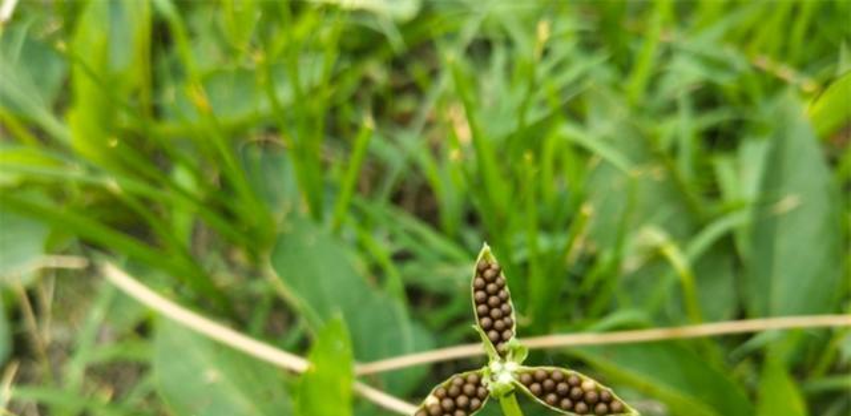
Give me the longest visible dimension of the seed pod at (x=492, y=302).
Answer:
Around 1.3 cm, longest side.
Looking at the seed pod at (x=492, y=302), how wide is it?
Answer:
Maybe 0.4 cm.
